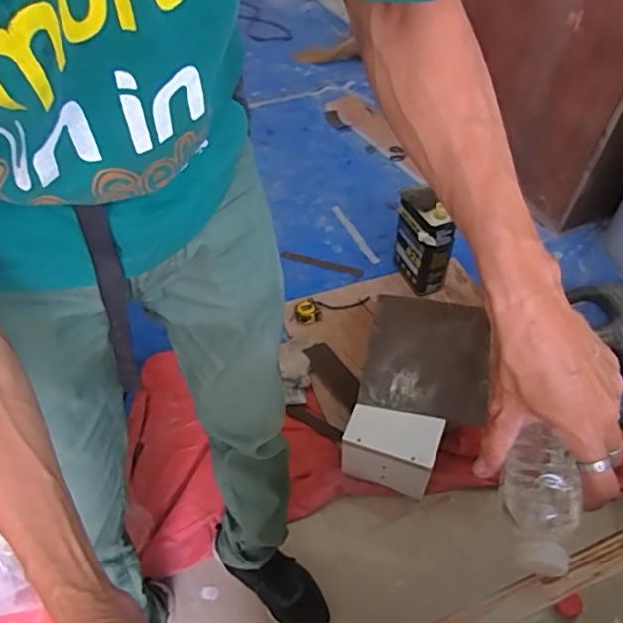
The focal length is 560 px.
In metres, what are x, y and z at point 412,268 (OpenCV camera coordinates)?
(0.271, -0.111, 1.537)

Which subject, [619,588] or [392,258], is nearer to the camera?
[619,588]

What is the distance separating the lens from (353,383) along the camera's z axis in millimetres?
1349

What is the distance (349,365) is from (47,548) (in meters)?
1.055

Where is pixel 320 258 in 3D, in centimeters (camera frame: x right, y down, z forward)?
(2.5, -15.2, 168.9)

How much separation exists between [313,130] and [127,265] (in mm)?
1898

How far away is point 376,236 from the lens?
175.4 centimetres

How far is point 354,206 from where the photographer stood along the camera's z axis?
185.0 centimetres

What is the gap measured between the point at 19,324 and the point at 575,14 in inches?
61.66

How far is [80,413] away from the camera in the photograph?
555mm

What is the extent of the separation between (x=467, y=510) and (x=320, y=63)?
2.085 metres

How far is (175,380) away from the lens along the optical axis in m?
1.375

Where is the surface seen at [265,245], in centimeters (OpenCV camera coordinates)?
(-4.8, -6.5, 57.7)

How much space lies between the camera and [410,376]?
3.823 ft

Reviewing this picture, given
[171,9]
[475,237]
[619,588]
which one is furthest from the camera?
[619,588]

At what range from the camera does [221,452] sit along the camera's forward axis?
2.686ft

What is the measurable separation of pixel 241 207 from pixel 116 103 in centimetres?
23.3

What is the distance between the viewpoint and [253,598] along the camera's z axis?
1002mm

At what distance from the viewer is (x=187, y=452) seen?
3.952 feet

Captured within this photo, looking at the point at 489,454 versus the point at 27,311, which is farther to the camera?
the point at 27,311

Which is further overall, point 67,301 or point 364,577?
point 364,577

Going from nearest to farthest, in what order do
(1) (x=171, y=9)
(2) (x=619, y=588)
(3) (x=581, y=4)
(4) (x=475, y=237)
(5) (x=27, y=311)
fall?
(1) (x=171, y=9) < (4) (x=475, y=237) < (5) (x=27, y=311) < (2) (x=619, y=588) < (3) (x=581, y=4)

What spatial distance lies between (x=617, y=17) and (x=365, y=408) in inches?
43.94
